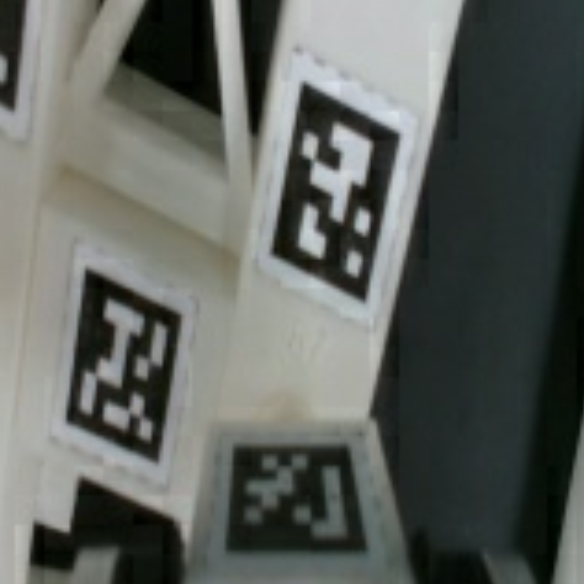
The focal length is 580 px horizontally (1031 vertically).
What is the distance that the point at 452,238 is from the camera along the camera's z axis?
22.0 cm

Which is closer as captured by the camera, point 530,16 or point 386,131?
point 386,131

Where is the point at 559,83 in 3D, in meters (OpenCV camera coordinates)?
(0.094, -0.041, 0.211)

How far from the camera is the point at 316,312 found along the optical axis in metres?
0.117

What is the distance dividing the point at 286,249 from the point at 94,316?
3.9 cm

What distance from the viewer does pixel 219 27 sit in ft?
0.381

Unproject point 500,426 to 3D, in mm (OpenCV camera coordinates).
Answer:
(82, 30, 235)

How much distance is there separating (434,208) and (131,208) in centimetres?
13.1

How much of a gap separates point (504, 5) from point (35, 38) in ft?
0.523

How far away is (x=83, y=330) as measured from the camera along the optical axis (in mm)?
115

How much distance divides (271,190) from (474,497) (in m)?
0.161

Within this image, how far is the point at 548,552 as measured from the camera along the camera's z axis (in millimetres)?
248

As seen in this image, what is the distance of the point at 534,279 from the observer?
22.4 cm

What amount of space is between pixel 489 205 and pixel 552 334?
39mm

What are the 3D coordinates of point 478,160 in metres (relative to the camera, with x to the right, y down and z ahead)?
(0.067, -0.027, 0.215)

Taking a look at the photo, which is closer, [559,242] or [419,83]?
[419,83]

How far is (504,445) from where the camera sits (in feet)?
0.778

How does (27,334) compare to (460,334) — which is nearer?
(27,334)

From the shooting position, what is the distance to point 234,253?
0.122 meters

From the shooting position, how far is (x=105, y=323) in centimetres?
11.5

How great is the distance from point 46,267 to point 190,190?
3.0 cm
